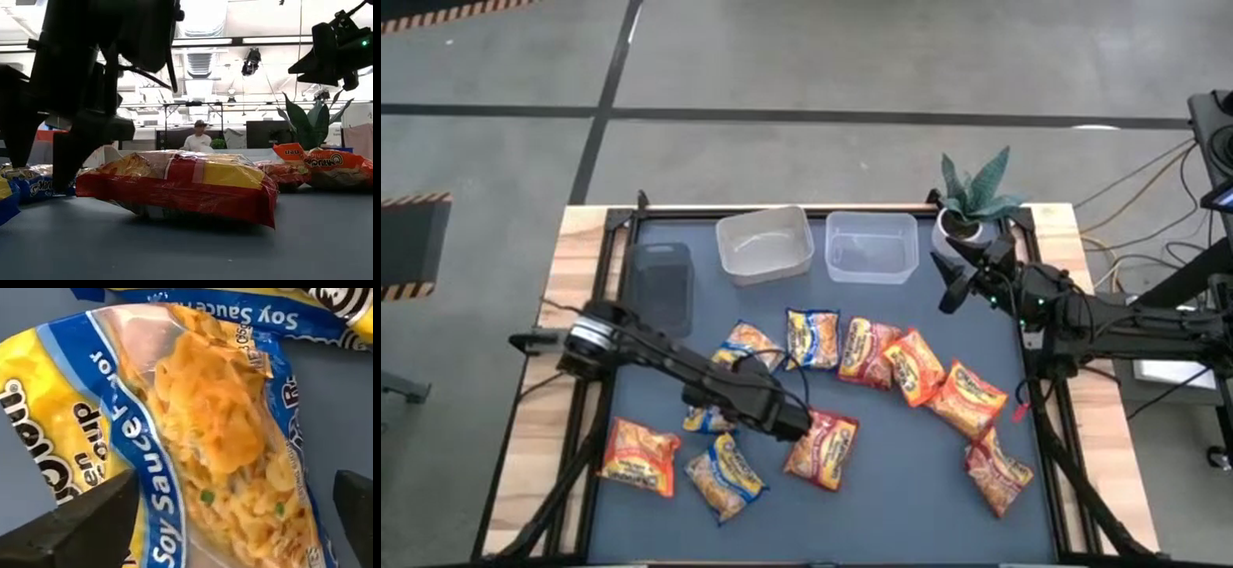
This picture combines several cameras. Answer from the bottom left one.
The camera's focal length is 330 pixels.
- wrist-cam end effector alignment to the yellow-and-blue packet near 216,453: Left: 1 centimetre, up: 2 centimetres
